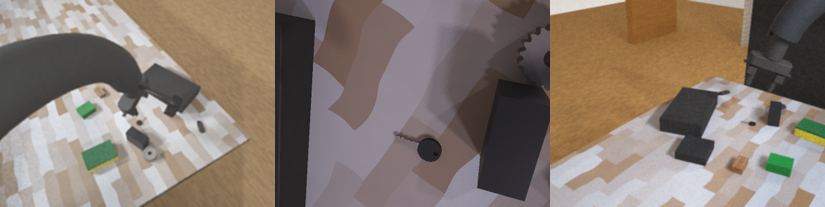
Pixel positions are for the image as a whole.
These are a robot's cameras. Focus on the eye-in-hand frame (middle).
Q: Taking 400 mm as the threshold, is the key located at <423, 147> beyond it from the camera?
A: no
Q: Tell me the distance between the camera and the surface at <349, 127>. In mm, please. Reply in plain English.
A: About 259 mm.
Q: Along the viewing direction, how far away is the block located at <513, 138> (mm)? Reply in plain English.
A: I'd say 174 mm.
Q: How far off is the surface at <307, 180> from whoever took this picture (mm)? Reply in plain English.
A: Estimated at 292 mm.
Q: Find the distance between the surface at <534, 11> and the camera. In mm, please. Reply in plain English.
A: Roughly 191 mm.
Q: Tell me whether the surface at <358, 182> is closer to the camera than the surface at <460, 135>.
A: no
